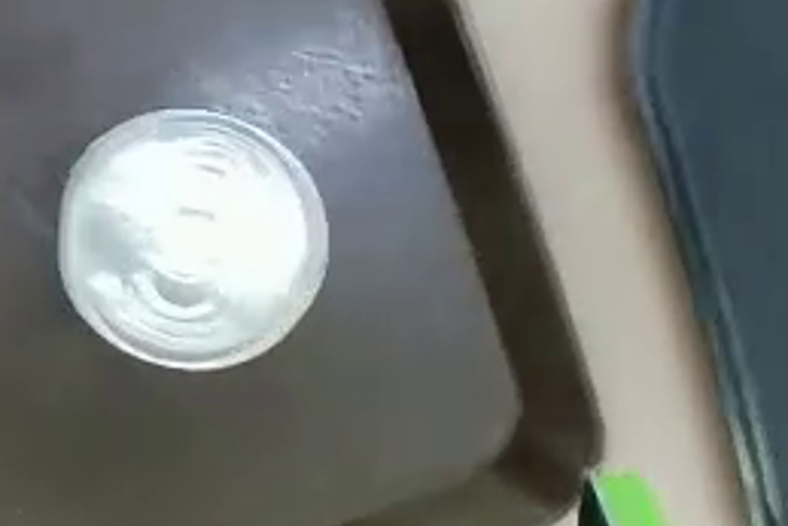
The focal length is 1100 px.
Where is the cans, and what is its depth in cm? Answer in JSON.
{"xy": [193, 241], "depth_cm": 21.6}
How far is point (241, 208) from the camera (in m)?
0.216
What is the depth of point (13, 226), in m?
0.335
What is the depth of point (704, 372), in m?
0.351
